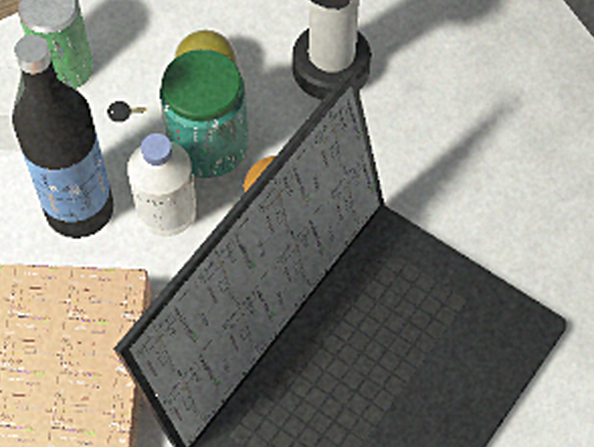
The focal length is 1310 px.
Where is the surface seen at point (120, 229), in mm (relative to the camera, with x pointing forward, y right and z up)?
(1417, -192, -7)

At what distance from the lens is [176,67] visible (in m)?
1.358

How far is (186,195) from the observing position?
136.0 cm

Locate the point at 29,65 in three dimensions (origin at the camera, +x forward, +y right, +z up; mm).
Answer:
(1159, -237, 140)

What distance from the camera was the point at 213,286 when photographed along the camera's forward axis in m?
1.197

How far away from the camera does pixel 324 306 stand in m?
1.365

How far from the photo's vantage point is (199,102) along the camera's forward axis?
1.339 metres

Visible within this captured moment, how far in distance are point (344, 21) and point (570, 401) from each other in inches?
18.06

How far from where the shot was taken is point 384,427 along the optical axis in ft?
4.282

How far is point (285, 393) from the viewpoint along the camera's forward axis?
4.333 ft

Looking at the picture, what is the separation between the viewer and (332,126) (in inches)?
49.38
